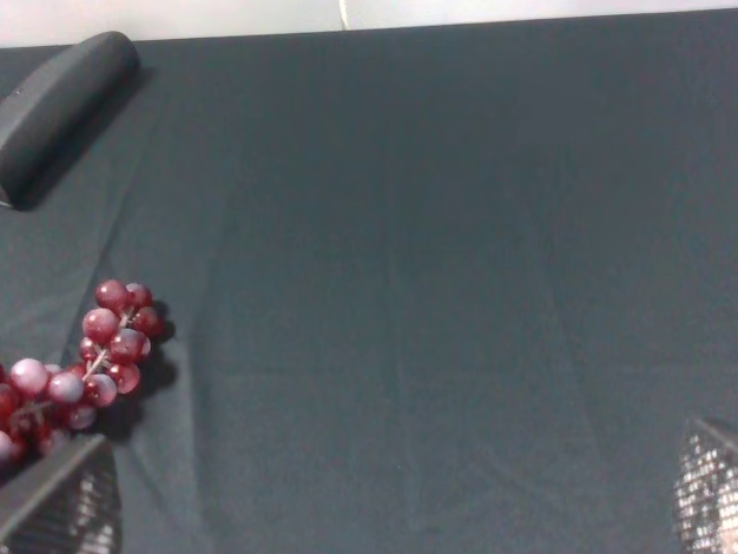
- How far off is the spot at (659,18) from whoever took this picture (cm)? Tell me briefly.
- In camera coordinates, the spot at (659,18) has a depth of 64.1cm.
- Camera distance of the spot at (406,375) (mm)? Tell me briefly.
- Along the camera's viewing axis, the spot at (406,375) is 414mm out.
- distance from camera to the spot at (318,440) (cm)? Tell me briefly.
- From the lens, the spot at (318,440) is about 39.0cm away.
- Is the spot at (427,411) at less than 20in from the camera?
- yep
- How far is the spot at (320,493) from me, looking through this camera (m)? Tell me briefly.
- The spot at (320,493) is at a depth of 0.370m.
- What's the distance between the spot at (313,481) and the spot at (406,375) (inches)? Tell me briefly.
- The segment joining the spot at (313,481) and the spot at (406,375) has a length of 3.2in.
